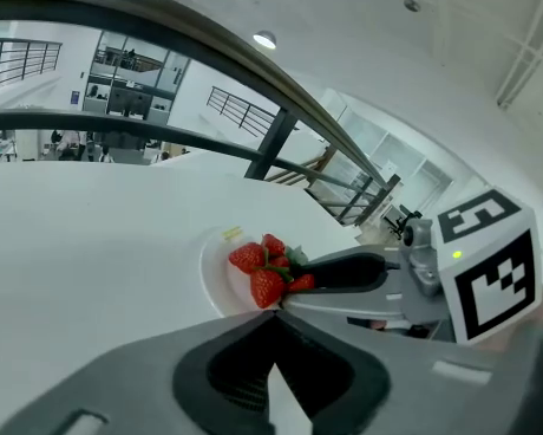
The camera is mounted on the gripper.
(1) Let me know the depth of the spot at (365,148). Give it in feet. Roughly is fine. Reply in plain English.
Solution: Roughly 15 feet.
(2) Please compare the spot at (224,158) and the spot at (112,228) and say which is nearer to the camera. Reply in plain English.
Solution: Looks like the spot at (112,228).
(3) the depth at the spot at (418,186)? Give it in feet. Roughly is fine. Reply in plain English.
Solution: Looks like 14 feet.
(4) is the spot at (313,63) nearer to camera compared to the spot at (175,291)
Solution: No
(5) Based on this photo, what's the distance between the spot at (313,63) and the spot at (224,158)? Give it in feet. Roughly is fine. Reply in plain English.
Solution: Somewhere around 12 feet.
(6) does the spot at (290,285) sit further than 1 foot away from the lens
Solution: No
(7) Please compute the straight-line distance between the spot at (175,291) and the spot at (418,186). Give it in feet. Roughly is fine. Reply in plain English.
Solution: About 20 feet, straight-line.
